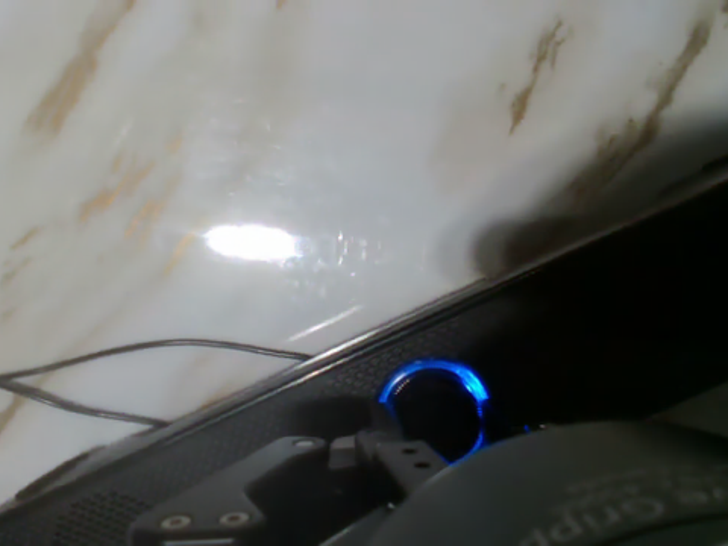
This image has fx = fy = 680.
(1) What's the distance between the point at (481, 88) and the point at (636, 173)?
A. 2.2cm B. 6.8cm C. 3.9cm D. 11.9cm
Solution: B
(2) If I'm looking through this camera, how far away is the point at (149, 317)?
A. 115.0cm B. 235.0cm C. 27.6cm D. 56.3cm
Solution: C
(3) What's the z-distance of the point at (170, 313) from the camera?
A. 5.9cm B. 27.6cm C. 12.7cm
Solution: B
